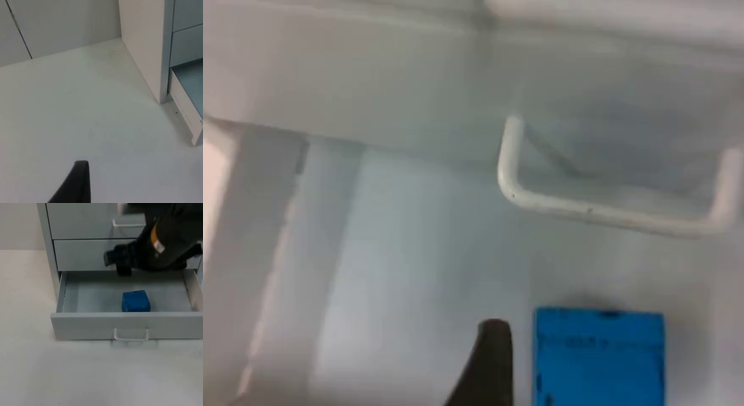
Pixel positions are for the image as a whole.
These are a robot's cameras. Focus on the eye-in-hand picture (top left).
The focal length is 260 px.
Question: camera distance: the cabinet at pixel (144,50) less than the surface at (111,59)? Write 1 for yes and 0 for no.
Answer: 1

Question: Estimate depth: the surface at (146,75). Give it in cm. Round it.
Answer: 59 centimeters.

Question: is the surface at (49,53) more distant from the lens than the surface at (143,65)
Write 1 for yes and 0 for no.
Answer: 1

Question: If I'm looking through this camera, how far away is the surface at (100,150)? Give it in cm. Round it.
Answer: 50 centimeters.

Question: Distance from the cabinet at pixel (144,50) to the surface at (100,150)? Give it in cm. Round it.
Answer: 23 centimeters.

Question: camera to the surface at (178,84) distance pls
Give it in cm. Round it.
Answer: 49 centimeters.

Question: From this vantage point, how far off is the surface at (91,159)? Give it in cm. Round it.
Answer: 49 centimeters.

